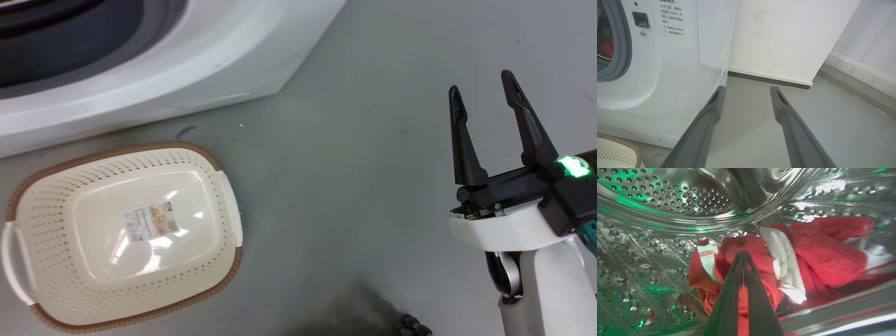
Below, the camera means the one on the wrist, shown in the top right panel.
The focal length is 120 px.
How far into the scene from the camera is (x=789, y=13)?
67.8 cm

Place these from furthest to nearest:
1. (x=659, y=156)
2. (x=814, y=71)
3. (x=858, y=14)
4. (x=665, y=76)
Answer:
1. (x=858, y=14)
2. (x=814, y=71)
3. (x=659, y=156)
4. (x=665, y=76)

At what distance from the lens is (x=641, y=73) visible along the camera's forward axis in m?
0.25

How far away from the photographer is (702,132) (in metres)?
0.07

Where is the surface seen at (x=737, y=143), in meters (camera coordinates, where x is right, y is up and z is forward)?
(-0.039, -0.279, 0.529)

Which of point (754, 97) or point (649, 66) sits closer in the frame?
point (649, 66)

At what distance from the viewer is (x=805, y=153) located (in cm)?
5.6

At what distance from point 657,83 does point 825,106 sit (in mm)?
1003

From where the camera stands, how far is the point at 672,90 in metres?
0.24

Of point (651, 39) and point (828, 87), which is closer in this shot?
point (651, 39)

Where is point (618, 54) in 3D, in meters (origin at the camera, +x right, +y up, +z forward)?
(-0.256, 0.056, 0.218)

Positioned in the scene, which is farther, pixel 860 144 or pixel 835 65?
pixel 835 65

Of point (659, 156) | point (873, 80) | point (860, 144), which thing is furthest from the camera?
point (873, 80)

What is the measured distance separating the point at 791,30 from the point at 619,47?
791 mm

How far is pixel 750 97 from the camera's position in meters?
0.79

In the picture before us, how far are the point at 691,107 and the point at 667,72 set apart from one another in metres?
0.10

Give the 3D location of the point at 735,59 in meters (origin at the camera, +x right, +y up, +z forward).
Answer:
(-0.080, 0.181, 0.872)

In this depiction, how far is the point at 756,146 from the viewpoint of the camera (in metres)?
0.53

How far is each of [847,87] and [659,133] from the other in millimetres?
1459

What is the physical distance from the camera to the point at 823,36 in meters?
0.73

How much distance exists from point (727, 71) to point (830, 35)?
708 millimetres

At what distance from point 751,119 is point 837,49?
4.071 ft

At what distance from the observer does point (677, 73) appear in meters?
0.22
